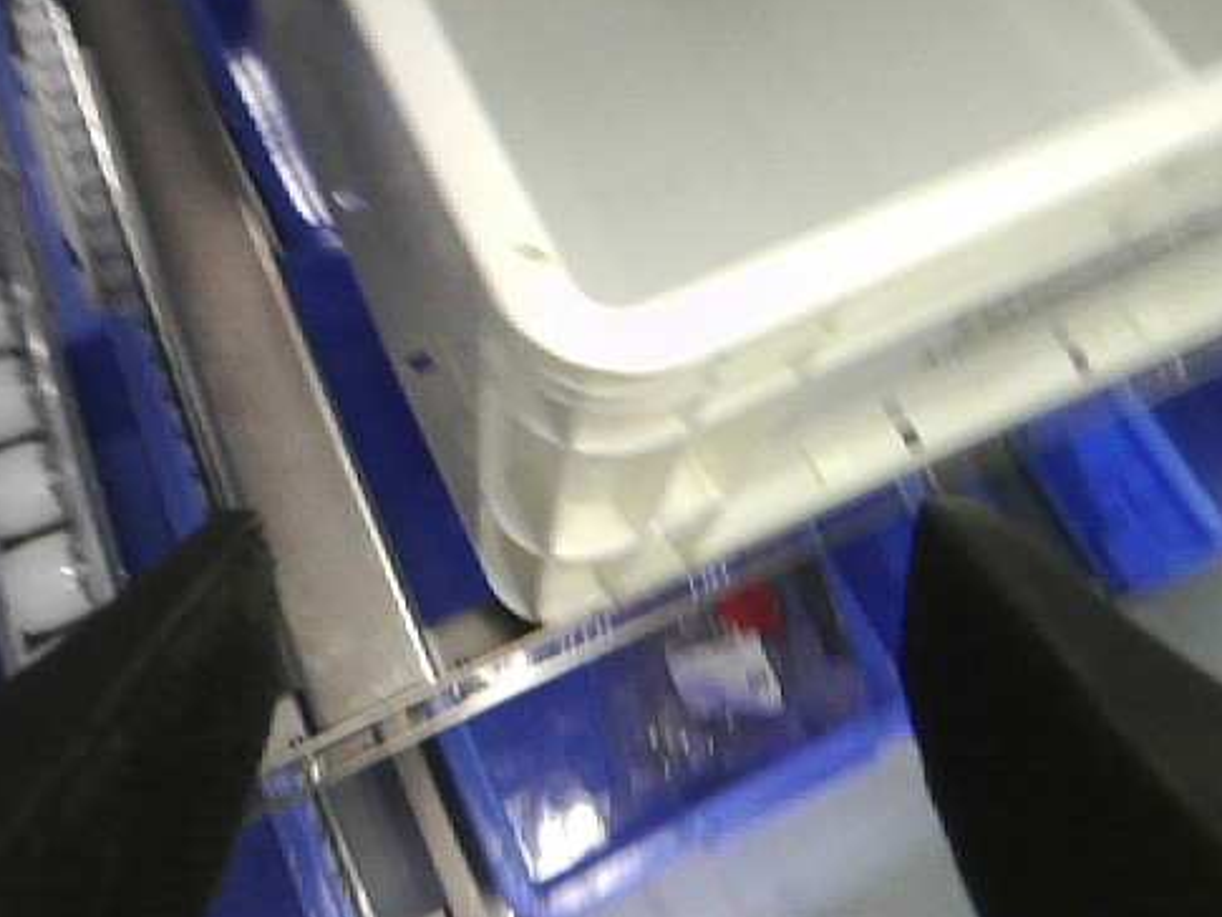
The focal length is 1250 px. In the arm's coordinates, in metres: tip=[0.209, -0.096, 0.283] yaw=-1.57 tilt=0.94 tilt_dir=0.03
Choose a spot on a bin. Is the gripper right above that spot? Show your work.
Bin: at (825, 107)
Going straight down, the gripper lands at: (606, 913)
Offset right in the image ≈ 0.094 m
Offset up in the image ≈ 0.298 m
Image right, in the arm's axes = (cos(yaw), sin(yaw)) = (cos(-1.57), sin(-1.57)) = (0.001, -1.000)
Image up, in the arm's axes = (-sin(yaw), cos(yaw)) = (1.000, 0.001)
Move = offset right × image right + offset up × image up = 0.094 × (0.001, -1.000) + 0.298 × (1.000, 0.001) = (0.298, -0.094) m
Goal = tip + move = (0.209, -0.096) + (0.298, -0.094) = (0.507, -0.190) m
Distance to move = √(0.298² + (-0.094)²) = 0.312 m
Lined up (within 0.02 m)? 0.312 ≥ 0.02, so no
